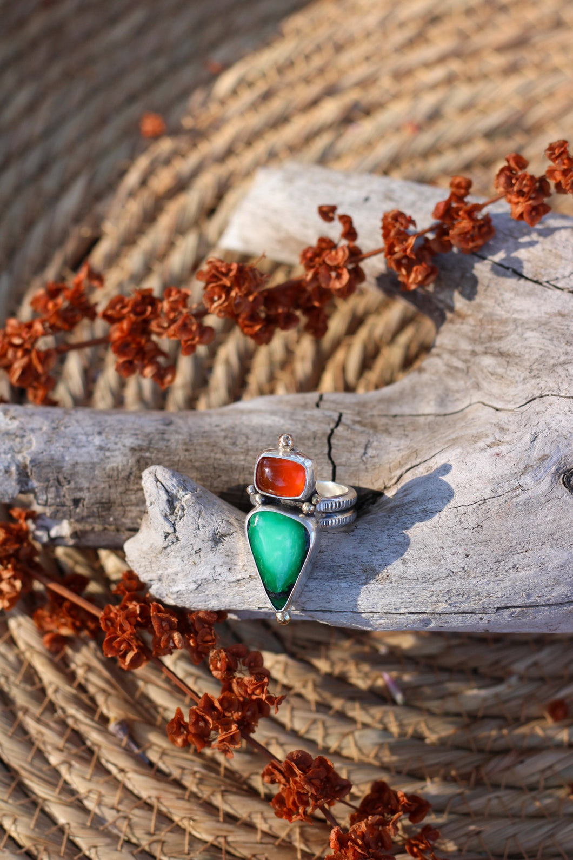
Between the silver ring near column 291, row 520 and the dried red flower cluster near column 288, row 296, the one lying at greater depth is the dried red flower cluster.
The width of the orange gemstone near column 280, row 477 is 1 cm.
Measured point to point, the silver ring near column 291, row 520 and the flower stem near column 161, row 668 are 4 cm apart.
